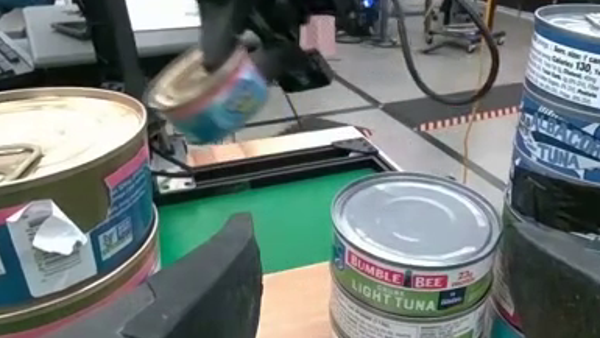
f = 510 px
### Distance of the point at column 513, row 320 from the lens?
26.2 cm

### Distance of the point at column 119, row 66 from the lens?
64.0 cm

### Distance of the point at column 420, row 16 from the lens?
538.6 cm

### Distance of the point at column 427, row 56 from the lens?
451.8 cm

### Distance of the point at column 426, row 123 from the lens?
314.7 cm

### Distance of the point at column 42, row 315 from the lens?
16.0 cm

